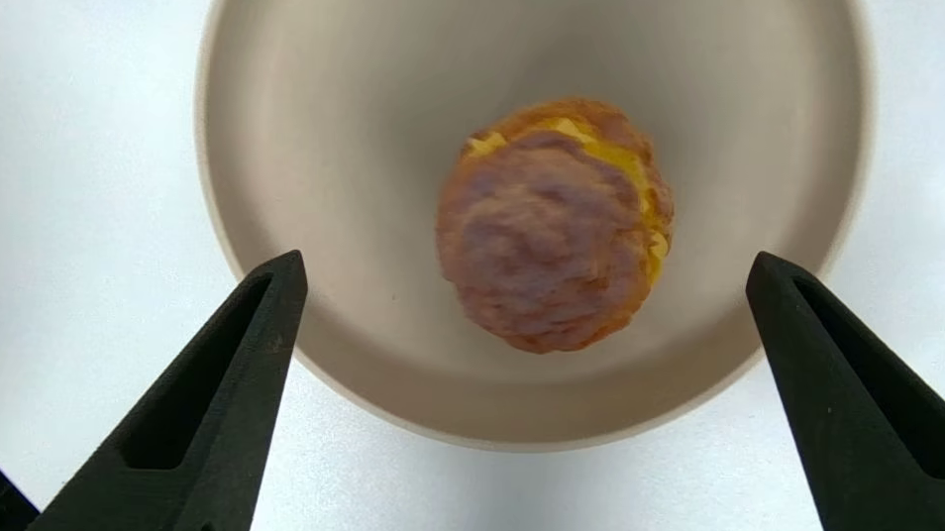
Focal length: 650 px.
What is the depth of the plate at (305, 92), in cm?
21.8
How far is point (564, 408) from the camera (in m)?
0.23
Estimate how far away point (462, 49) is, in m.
0.24
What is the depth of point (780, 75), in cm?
23.1
